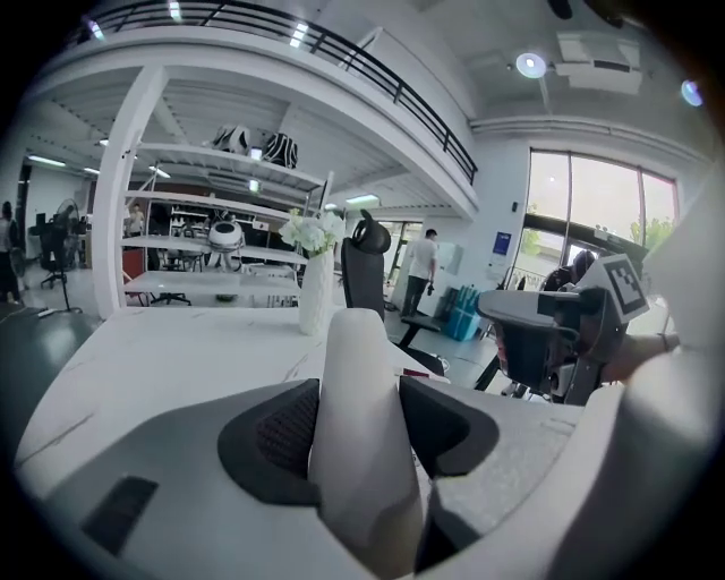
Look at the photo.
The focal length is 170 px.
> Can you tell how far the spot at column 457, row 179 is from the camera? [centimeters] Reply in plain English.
The camera is 240 cm from the spot at column 457, row 179.
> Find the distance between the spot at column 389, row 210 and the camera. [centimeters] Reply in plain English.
494 cm from the camera.
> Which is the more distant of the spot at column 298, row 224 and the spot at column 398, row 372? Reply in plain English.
That would be the spot at column 298, row 224.
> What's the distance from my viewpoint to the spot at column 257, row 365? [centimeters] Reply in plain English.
About 25 cm.
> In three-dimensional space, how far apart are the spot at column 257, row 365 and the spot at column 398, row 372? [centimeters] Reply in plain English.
Best guess: 23 cm.
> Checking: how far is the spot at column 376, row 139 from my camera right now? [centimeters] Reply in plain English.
Roughly 163 cm from the viewpoint.
